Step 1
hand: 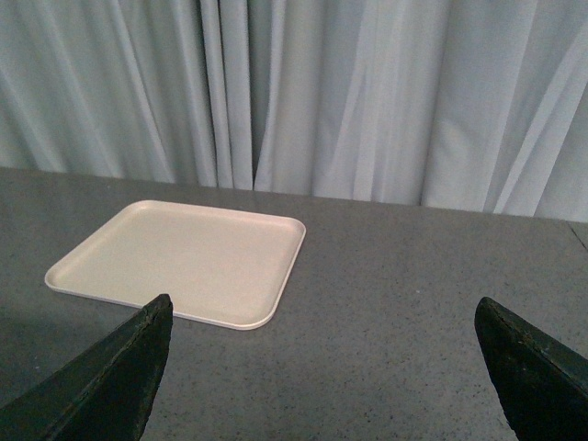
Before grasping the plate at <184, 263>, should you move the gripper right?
no
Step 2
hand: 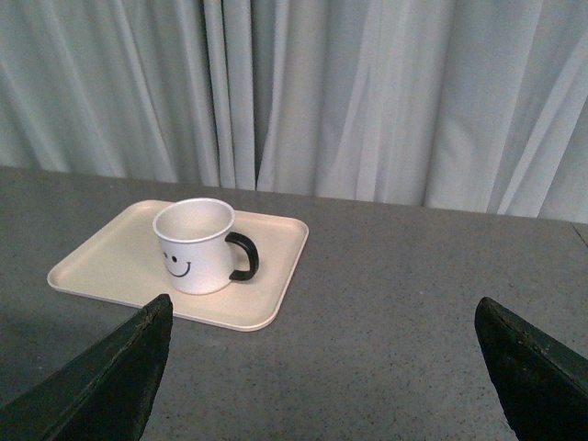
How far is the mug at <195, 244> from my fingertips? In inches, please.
12.0 inches
